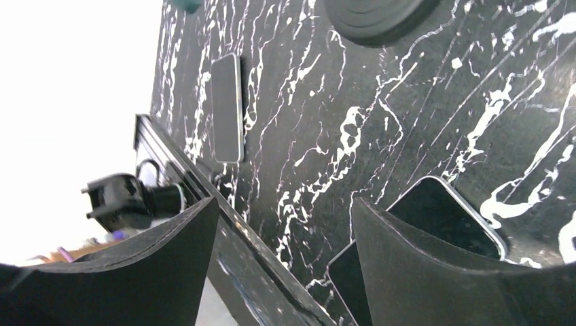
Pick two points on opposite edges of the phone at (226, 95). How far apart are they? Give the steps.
Physical size ≈ 14.7 cm
Edges: (225, 56), (229, 162)
Apparent size = sqrt((229 - 225)^2 + (162 - 56)^2) = 106 px
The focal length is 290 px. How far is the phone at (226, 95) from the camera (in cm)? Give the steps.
Depth = focal length * physical size / apparent size = 290 * 14.7 / 106 = 40.2 cm
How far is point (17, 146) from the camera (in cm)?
61.2
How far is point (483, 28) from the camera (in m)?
0.19
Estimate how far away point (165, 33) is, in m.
0.59
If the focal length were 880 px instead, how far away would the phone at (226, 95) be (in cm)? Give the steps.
Depth = focal length * physical size / apparent size = 880 * 14.7 / 106 = 122.0 cm
